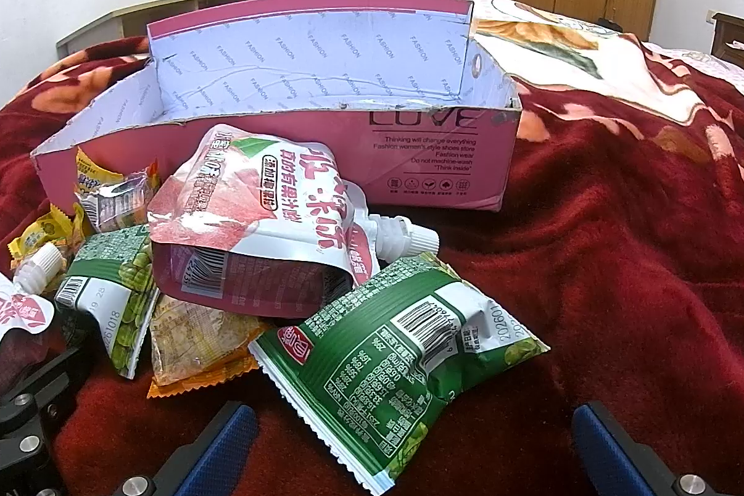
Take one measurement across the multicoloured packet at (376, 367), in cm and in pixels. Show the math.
True span ~ 6.1 cm
Endpoints: (310, 425), (471, 285)
Apparent span = sqrt((471 - 310)**2 + (425 - 285)**2) = 213 px
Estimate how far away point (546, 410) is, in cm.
10.6
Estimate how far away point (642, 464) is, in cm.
6.9
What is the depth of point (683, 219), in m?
0.19
